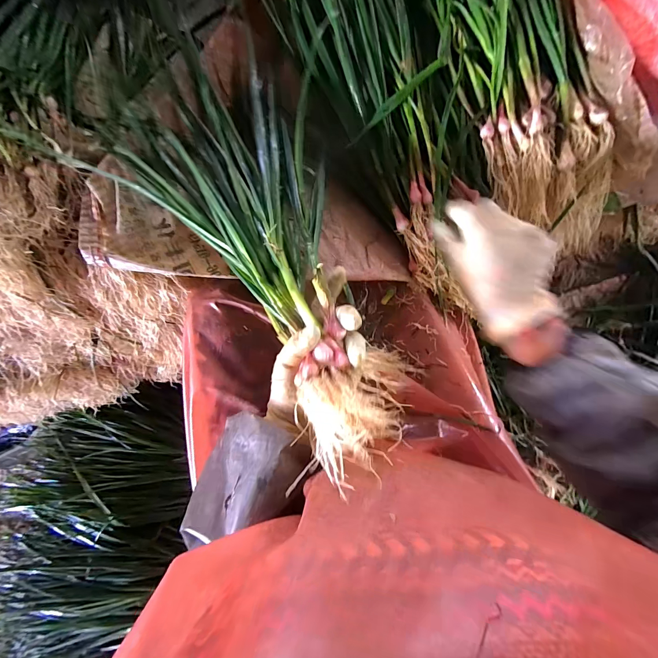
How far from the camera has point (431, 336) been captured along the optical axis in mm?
407

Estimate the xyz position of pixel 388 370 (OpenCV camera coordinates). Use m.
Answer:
(0.057, 0.039, 0.315)

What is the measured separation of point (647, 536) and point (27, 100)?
0.730 metres

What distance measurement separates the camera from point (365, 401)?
11.04 inches

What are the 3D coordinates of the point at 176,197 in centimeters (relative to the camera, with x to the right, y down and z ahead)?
(-16.3, -14.1, 35.2)

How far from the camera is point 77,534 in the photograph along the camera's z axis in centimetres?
60.4

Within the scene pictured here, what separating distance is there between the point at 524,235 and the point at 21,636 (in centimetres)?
106.3

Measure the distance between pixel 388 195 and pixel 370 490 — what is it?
0.346m

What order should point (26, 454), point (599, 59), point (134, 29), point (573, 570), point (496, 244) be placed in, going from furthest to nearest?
point (26, 454)
point (134, 29)
point (599, 59)
point (496, 244)
point (573, 570)

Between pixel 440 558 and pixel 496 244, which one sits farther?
pixel 496 244

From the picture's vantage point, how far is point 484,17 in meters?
0.363

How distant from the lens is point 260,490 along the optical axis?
287 millimetres

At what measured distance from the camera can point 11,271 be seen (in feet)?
1.212

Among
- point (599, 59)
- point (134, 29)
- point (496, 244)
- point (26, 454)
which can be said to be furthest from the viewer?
point (26, 454)

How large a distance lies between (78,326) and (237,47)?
43.6 centimetres

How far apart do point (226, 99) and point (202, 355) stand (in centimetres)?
35.0

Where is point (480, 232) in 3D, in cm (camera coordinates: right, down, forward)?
(13.5, -8.6, 29.4)

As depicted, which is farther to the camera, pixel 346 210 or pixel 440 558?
pixel 346 210

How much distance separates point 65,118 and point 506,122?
527 mm

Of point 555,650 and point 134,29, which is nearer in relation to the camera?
point 555,650

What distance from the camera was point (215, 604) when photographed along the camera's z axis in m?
0.200

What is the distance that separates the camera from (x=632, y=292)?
743mm

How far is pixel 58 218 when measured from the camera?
0.377m
